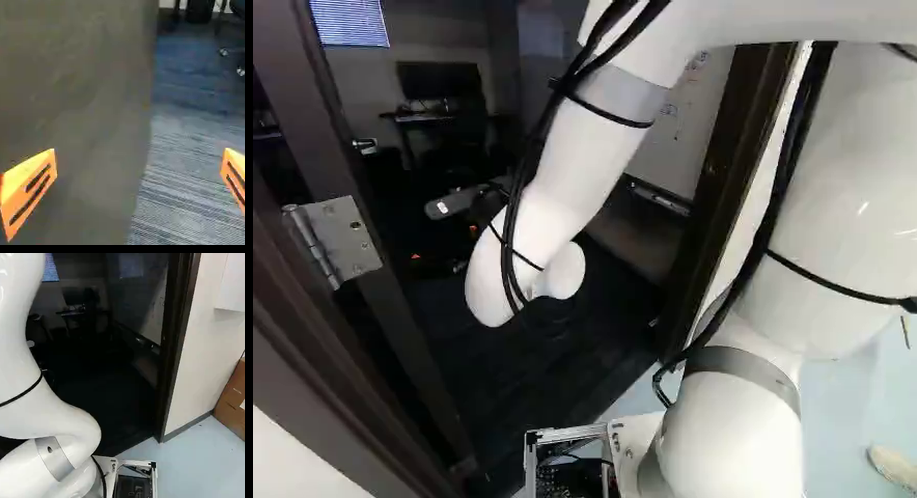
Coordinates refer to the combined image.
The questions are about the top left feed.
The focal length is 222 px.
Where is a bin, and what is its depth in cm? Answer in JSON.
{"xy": [202, 2], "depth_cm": 262.7}
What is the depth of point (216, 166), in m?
1.187
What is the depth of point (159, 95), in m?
1.645
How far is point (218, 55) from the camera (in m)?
2.128
